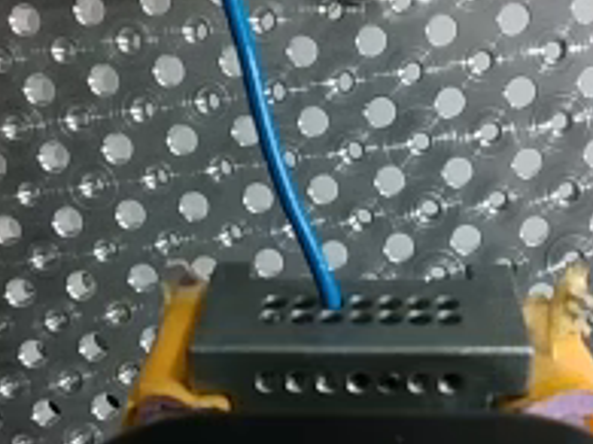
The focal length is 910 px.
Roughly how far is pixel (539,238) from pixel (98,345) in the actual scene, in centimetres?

About 14.1 cm.

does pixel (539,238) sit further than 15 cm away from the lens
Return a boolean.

true

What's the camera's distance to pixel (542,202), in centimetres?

Close to 26.0 cm.

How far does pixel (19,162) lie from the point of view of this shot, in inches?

It's 11.2 in away.

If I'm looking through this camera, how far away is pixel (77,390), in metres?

I'd say 0.294 m.

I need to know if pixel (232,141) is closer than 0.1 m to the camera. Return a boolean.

false

